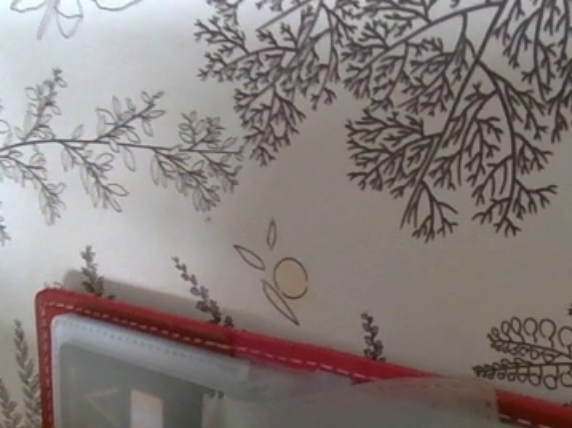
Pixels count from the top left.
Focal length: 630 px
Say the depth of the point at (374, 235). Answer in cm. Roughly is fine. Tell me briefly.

In this image, the depth of the point at (374, 235) is roughly 10 centimetres.

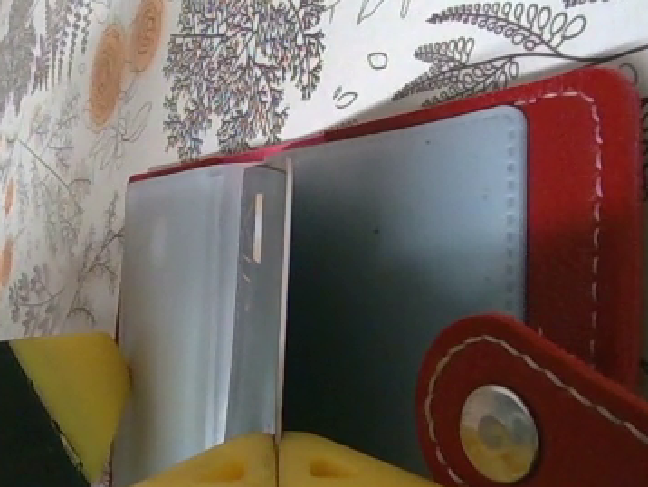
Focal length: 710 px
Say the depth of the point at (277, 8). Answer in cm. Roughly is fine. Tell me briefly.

In this image, the depth of the point at (277, 8) is roughly 15 centimetres.

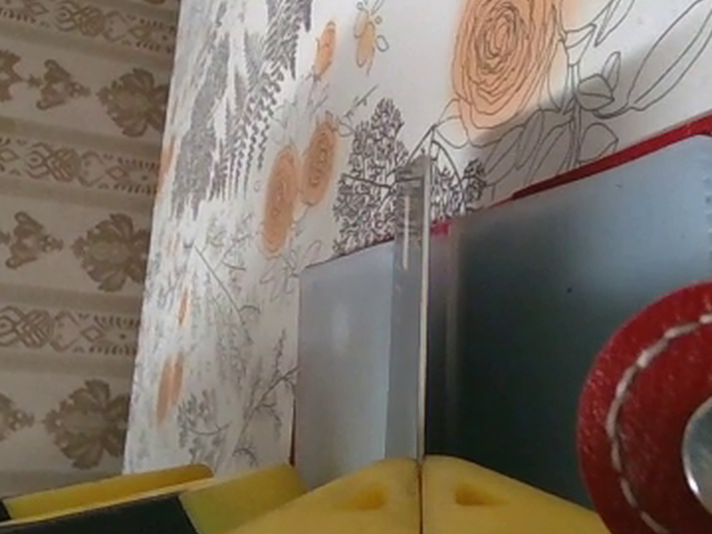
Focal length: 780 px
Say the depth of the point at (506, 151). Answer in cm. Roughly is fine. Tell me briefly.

In this image, the depth of the point at (506, 151) is roughly 14 centimetres.

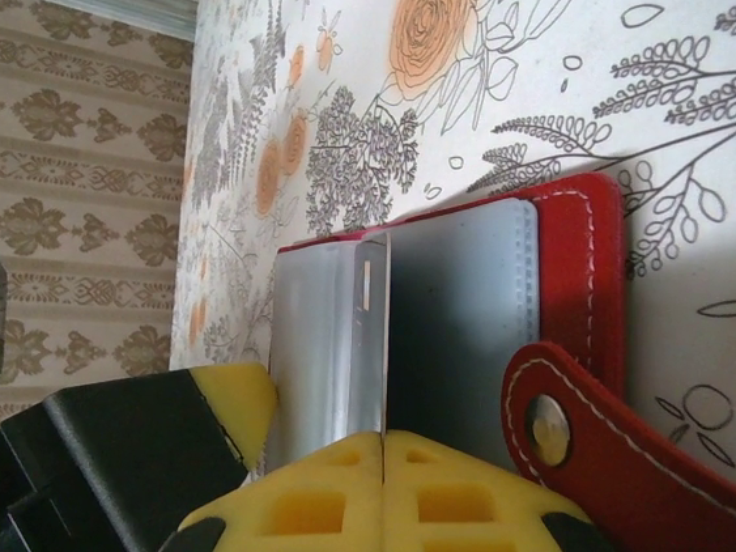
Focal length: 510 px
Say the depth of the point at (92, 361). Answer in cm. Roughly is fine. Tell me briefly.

In this image, the depth of the point at (92, 361) is roughly 59 centimetres.

